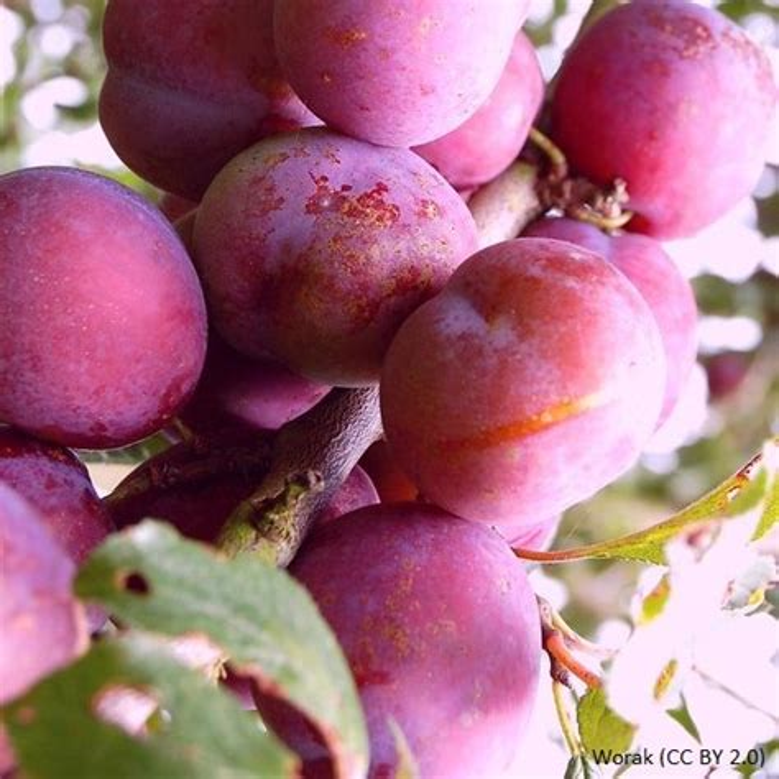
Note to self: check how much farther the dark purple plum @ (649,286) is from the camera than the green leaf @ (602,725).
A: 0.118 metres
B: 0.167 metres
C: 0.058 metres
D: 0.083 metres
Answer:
C
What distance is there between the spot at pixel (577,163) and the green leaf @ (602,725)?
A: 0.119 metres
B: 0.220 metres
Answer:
A
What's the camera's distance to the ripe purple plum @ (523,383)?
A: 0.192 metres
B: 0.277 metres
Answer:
B
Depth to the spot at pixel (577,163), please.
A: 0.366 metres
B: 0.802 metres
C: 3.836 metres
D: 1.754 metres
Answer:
A
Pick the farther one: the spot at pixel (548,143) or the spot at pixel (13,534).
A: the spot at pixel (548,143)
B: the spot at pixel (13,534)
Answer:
A
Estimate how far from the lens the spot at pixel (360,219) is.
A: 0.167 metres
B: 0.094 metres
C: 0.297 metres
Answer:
C
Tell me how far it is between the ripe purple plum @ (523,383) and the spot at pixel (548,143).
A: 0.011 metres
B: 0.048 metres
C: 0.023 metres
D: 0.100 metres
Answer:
D
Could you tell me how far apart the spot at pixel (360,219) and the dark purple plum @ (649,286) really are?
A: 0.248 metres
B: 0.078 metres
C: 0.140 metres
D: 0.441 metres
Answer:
B
